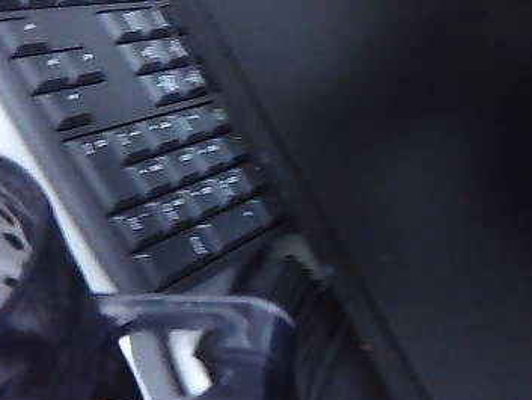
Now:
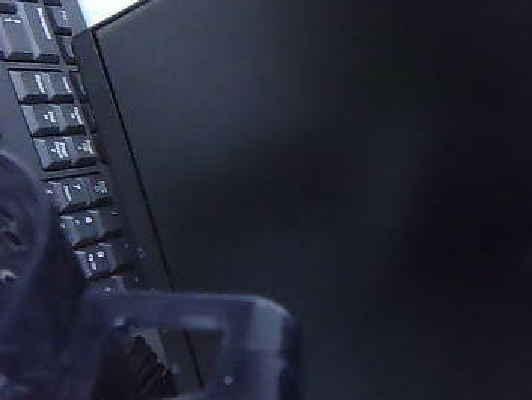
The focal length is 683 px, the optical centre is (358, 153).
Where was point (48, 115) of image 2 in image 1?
[148, 51]
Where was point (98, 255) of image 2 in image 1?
[232, 181]
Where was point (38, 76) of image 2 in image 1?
[128, 14]
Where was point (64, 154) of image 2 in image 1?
[172, 87]
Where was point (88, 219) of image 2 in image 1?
[212, 147]
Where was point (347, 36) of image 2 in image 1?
out of view
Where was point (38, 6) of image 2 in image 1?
out of view
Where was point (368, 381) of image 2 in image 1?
out of view
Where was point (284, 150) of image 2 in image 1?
[385, 1]
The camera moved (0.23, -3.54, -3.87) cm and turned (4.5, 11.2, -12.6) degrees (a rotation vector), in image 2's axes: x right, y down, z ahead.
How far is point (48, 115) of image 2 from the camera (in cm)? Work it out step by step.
Same point in image 1: (148, 51)
Lens distortion: small
With the camera's turn undone = (148, 51) rotated by (-4.5, -11.2, 12.6) degrees = (19, 38)
Shift in y = 38 − 115 = -77 px
Pixels from centre = 38 − 153 = -115 px
Depth = (focal length × move down − pixels from centre × move ahead) ÷ shift = (683 × (-3.54) − (-115) × (-3.87)) ÷ (-77) = (-2417.82 − 445.05) ÷ (-77) = -2862.87 ÷ (-77) = 37.2 cm
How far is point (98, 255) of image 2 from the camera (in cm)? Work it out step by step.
Same point in image 1: (232, 181)
Lens distortion: small
With the camera's turn undone = (232, 181) rotated by (-4.5, -11.2, 12.6) degrees = (77, 193)
Shift in y = 193 − 255 = -62 px
Pixels from centre = 193 − 153 = 40 px
Depth = (focal length × move down − pixels from centre × move ahead) ÷ shift = (683 × (-3.54) − 40 × (-3.87)) ÷ (-62) = (-2417.82 − (-154.8)) ÷ (-62) = -2263.02 ÷ (-62) = 36.5 cm
